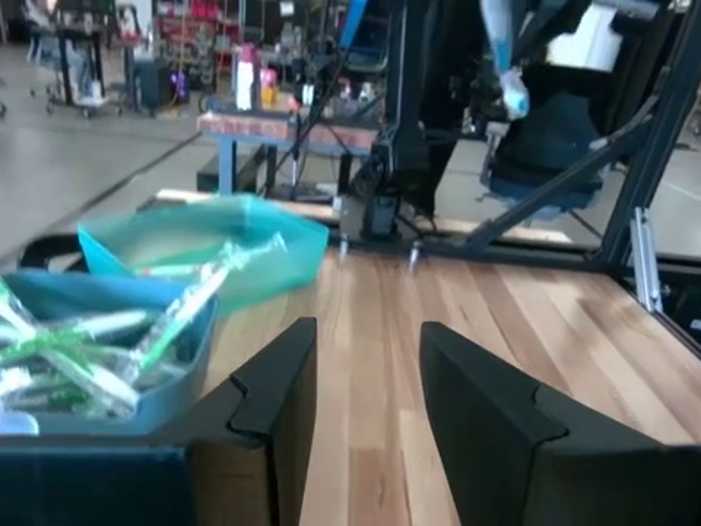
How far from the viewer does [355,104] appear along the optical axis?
2.045 m

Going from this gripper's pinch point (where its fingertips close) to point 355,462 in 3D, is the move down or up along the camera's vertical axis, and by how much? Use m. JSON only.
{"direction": "down", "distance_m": 0.134}

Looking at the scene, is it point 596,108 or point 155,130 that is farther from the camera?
point 155,130

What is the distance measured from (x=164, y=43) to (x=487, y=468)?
244.87 inches

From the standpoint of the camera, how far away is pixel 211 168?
2.307 meters

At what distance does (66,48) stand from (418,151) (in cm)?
613.8

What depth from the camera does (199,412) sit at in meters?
0.064

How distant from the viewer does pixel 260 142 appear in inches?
68.88

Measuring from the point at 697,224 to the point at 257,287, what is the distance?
401.1 centimetres

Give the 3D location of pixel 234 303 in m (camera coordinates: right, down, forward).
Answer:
(-0.134, 0.046, 0.538)

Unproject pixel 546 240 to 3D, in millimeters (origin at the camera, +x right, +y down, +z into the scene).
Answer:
(331, -38, 815)

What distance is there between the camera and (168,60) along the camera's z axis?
214.91 inches

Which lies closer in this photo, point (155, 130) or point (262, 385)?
point (262, 385)

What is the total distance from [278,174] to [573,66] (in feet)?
5.719

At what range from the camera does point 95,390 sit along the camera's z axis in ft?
1.102

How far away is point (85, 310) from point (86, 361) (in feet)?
0.289

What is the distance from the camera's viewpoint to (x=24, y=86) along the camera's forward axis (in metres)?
5.456

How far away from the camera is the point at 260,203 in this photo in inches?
27.64

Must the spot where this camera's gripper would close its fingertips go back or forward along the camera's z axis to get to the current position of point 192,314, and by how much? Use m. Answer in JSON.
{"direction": "forward", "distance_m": 0.282}

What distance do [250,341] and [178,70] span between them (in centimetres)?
591.4

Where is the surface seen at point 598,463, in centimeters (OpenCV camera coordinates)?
(2.5, 2.1, 4.9)

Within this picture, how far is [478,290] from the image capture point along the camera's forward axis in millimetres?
659

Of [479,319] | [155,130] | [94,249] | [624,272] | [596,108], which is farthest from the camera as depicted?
[155,130]

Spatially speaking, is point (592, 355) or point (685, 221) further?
point (685, 221)

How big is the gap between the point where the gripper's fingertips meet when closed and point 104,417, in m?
0.275

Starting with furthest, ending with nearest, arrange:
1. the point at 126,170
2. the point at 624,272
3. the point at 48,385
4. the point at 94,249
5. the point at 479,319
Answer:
1. the point at 126,170
2. the point at 624,272
3. the point at 479,319
4. the point at 94,249
5. the point at 48,385

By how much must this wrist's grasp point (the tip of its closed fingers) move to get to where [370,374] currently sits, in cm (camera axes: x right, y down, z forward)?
(1.4, 8.9, 35.3)
